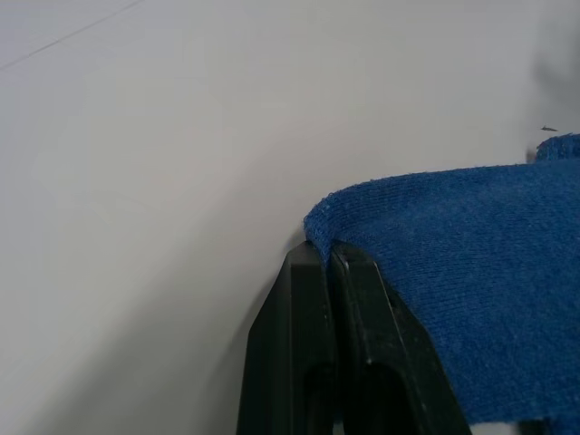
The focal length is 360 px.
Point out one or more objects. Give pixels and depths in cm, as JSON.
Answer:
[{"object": "knit", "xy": [470, 271], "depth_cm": 9.2}]

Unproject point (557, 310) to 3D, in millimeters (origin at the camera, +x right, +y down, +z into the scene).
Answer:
(66, 23, 87)

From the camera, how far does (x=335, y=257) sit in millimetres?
80

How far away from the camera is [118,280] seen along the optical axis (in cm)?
10.4

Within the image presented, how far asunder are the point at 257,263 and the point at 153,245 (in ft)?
0.109

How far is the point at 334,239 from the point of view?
95 millimetres

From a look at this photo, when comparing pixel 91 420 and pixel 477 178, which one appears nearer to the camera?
pixel 91 420

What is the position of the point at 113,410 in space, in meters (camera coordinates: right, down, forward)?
(-0.041, 0.046, 0.084)

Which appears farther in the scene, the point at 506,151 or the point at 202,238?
the point at 506,151

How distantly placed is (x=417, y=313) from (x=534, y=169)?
66 millimetres

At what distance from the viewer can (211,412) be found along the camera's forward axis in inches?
3.33

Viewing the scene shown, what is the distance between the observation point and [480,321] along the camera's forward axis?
0.085m

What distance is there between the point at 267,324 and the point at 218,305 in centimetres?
3.8

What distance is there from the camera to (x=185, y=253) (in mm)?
110

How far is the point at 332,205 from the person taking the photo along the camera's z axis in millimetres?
99

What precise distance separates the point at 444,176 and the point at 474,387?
0.197 ft

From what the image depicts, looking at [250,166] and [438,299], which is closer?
[438,299]

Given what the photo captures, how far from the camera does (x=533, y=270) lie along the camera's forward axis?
93 mm
